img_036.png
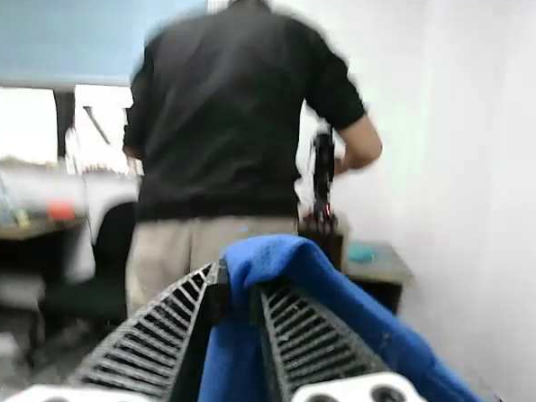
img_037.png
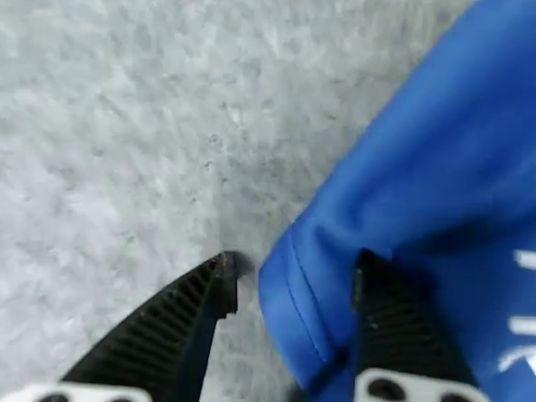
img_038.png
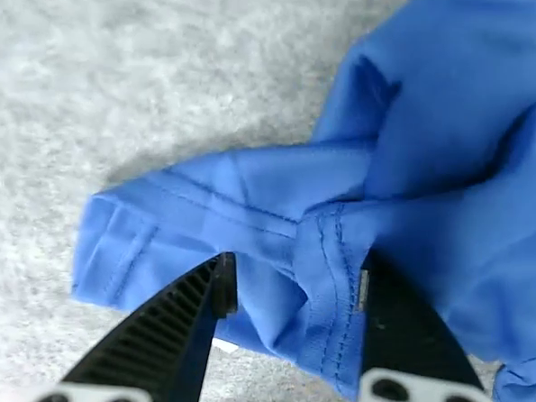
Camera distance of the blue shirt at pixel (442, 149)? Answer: 0.12 m.
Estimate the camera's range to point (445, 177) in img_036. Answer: 1.67 m.
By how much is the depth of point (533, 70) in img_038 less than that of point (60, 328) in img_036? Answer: 1.79 m.
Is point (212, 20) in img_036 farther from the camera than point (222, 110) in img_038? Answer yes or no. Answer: Yes.
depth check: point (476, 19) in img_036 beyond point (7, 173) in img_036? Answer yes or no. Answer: No.
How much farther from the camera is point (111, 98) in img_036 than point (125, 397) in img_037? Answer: 1.90 m.
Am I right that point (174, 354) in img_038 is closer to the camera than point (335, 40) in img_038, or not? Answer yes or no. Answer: Yes.
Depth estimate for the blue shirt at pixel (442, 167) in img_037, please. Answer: 0.11 m.
